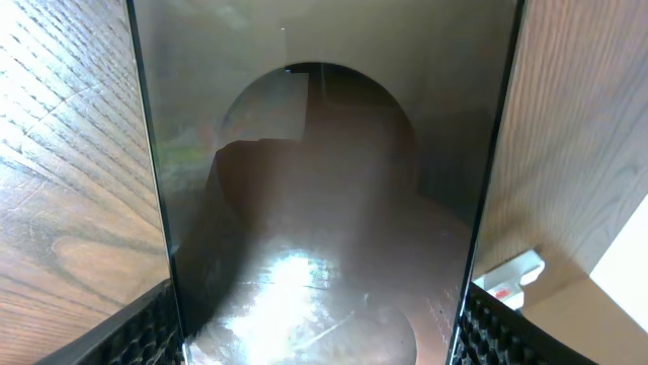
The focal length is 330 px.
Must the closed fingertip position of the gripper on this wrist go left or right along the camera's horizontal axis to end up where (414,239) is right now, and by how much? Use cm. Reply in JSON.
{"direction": "right", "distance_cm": 2.2}

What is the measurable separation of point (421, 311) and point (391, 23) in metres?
0.070

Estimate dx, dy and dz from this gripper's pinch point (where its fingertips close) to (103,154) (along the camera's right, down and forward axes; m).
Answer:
(-0.113, -0.048, 0.072)

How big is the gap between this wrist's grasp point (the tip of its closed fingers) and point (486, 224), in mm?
351

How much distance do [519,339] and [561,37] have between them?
0.768 feet

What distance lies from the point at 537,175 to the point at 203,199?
0.369m

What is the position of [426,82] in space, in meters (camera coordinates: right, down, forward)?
(0.020, -0.020, 0.066)

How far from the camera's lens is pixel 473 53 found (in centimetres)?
6.4

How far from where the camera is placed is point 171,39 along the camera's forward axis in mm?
68

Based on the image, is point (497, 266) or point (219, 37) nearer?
point (219, 37)

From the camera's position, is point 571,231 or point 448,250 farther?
point 571,231

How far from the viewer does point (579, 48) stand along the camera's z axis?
23.0cm

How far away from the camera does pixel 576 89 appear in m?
0.264

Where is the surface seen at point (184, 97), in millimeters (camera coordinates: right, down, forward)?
(-31, -18, 71)

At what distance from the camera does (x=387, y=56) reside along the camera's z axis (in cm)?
6.5

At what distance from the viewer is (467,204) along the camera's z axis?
0.247ft

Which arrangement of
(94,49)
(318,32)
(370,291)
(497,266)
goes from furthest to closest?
1. (497,266)
2. (94,49)
3. (370,291)
4. (318,32)

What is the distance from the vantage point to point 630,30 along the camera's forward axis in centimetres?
23.6

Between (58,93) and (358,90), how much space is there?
0.144 meters

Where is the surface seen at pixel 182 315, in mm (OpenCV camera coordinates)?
(-39, 36, 89)

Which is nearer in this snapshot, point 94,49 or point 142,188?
point 94,49

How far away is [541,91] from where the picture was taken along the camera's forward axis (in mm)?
250

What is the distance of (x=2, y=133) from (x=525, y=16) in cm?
27.9

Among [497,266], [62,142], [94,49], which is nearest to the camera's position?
[94,49]

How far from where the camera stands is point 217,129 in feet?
0.238

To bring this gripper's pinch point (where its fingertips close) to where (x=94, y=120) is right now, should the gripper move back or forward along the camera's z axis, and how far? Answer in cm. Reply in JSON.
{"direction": "forward", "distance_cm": 5.8}
